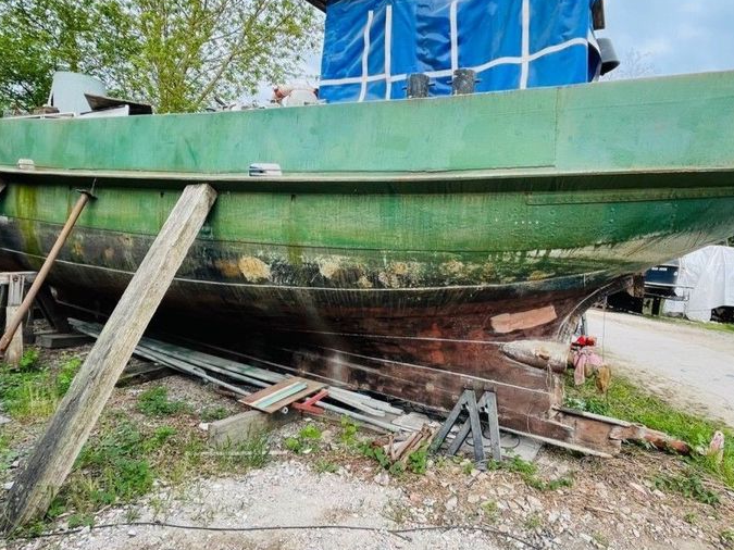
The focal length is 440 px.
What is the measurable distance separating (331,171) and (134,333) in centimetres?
129

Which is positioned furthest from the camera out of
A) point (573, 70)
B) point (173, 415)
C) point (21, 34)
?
point (21, 34)

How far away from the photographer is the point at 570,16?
7.95ft

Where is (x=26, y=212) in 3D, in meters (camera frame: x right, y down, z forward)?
(-2.84, -0.53, 3.87)

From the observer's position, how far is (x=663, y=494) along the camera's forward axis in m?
2.20

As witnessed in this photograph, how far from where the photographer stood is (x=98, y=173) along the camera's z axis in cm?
320

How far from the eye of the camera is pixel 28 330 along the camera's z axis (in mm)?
4045

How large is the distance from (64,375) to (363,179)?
8.65 ft

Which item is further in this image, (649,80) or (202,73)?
(202,73)

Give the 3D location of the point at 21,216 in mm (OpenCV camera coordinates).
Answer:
(-2931, -497, 3928)

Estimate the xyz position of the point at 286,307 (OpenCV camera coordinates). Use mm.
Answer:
(-526, 216, 2976)

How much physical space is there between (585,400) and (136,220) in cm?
375

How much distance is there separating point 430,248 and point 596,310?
10645mm

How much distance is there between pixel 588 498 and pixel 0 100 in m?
10.2

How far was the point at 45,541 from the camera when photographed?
1.73 metres

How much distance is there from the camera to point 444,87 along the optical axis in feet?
9.41

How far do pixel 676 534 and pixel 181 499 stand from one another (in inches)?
87.3

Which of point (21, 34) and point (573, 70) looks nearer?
point (573, 70)

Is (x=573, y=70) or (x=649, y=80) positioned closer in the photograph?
(x=649, y=80)

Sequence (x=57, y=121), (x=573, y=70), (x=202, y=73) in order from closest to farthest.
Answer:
(x=573, y=70), (x=57, y=121), (x=202, y=73)

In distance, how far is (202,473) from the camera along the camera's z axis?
87.0 inches

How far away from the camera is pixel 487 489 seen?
2.14m

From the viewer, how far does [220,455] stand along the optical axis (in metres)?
2.33
